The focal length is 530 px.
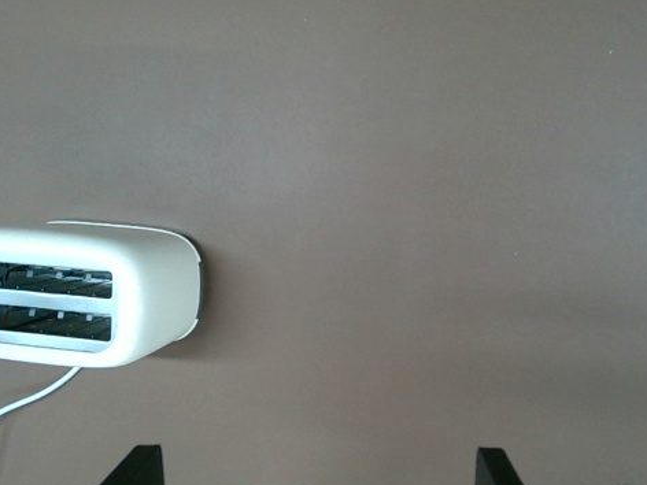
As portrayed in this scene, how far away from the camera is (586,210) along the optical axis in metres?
0.60

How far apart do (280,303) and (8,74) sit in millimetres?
435

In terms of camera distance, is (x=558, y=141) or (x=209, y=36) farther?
(x=209, y=36)

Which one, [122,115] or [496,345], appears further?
[122,115]

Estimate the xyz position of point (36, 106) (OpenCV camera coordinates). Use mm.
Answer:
(-351, -166, 680)

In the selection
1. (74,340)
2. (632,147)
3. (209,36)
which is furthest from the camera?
(209,36)

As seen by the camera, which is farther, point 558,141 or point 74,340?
point 558,141

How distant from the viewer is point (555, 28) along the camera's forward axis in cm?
59.5

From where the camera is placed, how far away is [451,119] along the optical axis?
2.015 feet

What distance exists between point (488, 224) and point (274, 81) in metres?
0.30

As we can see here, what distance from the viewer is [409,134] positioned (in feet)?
2.04

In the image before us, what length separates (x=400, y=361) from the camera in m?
0.63

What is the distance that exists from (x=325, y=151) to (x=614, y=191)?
1.103 feet

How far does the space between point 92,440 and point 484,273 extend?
54.6 cm

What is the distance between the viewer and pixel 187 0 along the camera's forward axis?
0.65 metres

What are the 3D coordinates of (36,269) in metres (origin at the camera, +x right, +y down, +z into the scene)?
(-0.309, 0.030, 0.587)

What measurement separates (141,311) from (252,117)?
267 mm

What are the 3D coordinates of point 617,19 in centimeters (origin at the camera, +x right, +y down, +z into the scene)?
(32.7, -24.7, 58.6)

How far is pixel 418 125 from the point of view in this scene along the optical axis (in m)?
0.62

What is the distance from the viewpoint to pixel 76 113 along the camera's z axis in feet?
2.21

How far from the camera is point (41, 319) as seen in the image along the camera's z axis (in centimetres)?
58.1

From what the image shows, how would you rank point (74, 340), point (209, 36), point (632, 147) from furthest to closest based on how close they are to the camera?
point (209, 36)
point (632, 147)
point (74, 340)

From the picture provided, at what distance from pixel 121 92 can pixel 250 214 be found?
0.21 m
